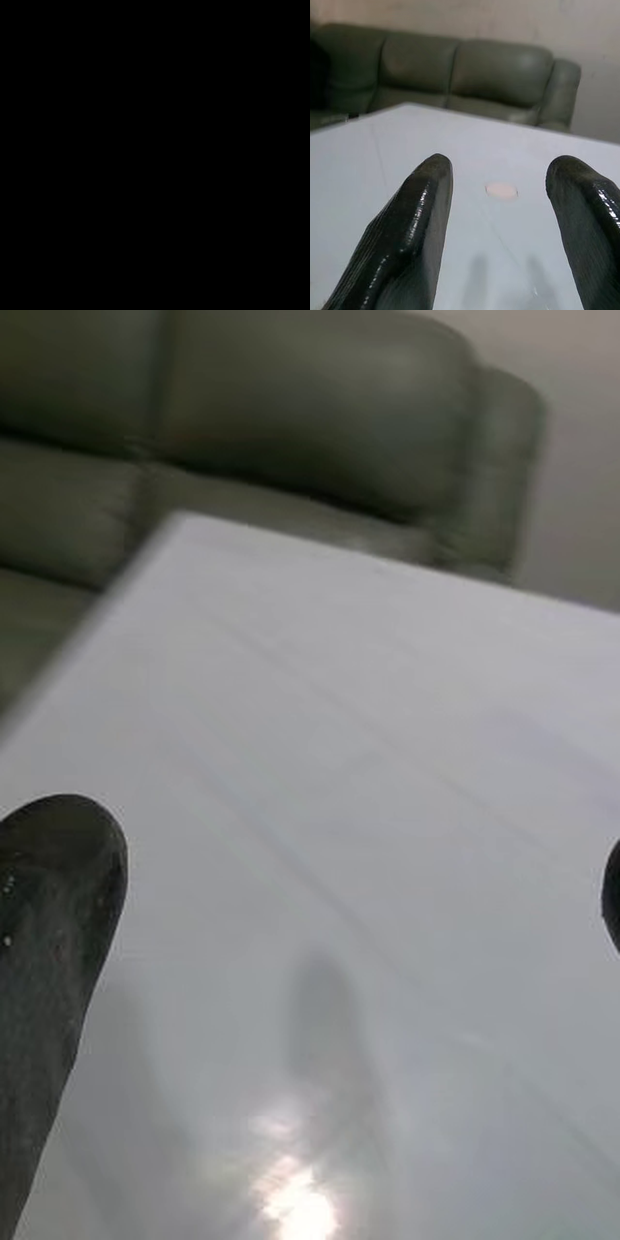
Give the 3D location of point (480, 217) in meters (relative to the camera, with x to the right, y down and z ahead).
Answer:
(0.019, 0.076, 0.331)

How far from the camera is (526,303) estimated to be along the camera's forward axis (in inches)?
8.80

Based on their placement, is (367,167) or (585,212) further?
(367,167)

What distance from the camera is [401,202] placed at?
67 millimetres

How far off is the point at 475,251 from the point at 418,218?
23.0cm

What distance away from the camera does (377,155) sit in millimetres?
464

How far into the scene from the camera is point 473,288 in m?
0.233

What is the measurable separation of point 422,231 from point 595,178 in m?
0.049

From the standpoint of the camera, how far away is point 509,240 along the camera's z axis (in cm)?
29.6

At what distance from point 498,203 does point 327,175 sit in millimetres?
241

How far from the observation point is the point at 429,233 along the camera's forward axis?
64 millimetres

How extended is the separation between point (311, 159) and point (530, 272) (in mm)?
356

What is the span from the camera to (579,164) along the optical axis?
0.290 ft

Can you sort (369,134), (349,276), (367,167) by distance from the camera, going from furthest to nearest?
(369,134) > (367,167) > (349,276)

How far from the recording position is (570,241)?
0.257 feet

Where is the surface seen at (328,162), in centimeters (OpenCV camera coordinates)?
(-20.6, 1.2, 41.9)

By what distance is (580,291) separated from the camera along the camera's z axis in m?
0.074

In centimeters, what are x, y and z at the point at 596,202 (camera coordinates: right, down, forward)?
(3.3, 1.2, 6.6)

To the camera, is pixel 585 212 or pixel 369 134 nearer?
pixel 585 212

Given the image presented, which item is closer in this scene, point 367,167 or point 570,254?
point 570,254

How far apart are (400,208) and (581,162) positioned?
61mm

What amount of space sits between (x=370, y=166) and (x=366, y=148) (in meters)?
0.076

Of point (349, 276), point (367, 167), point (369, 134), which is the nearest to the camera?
point (349, 276)
